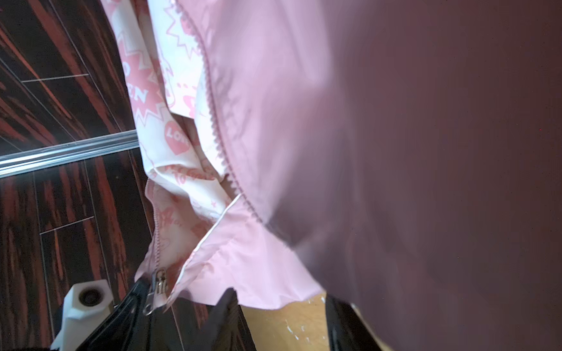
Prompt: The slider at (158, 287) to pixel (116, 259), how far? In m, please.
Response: ~0.510 m

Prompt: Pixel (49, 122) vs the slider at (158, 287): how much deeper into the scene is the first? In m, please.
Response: ~0.344 m

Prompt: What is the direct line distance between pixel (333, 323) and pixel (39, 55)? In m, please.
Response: ~0.632 m

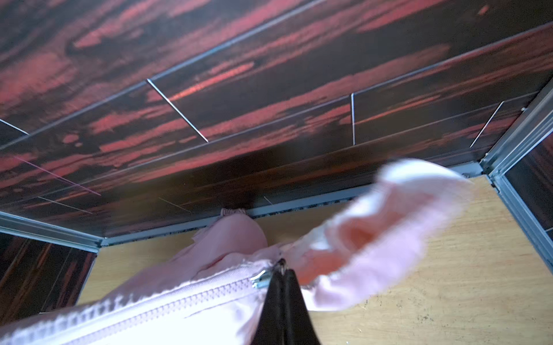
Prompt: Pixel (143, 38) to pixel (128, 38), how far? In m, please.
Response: ~0.013 m

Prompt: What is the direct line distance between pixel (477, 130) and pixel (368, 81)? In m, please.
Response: ~0.260 m

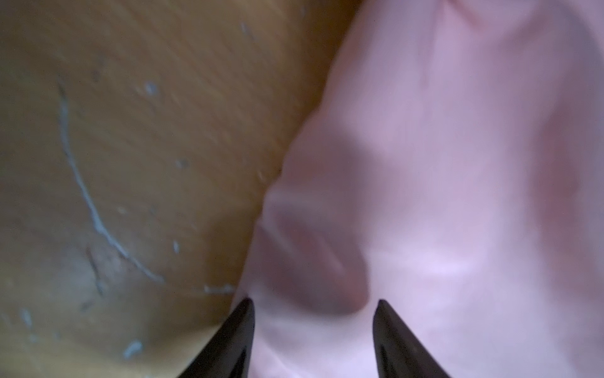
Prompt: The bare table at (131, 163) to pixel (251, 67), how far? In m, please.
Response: ~0.057 m

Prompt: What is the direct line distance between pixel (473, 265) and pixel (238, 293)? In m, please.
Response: ~0.111 m

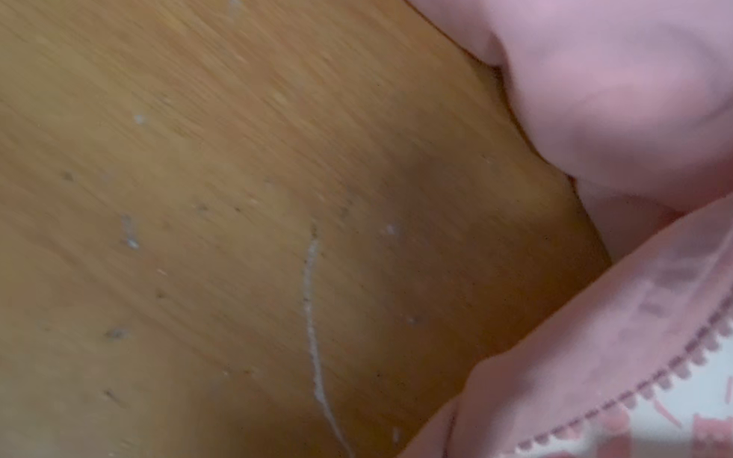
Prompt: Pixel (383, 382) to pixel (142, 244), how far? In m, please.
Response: ~0.074 m

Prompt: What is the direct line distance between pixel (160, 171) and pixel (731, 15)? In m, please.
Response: ~0.173 m

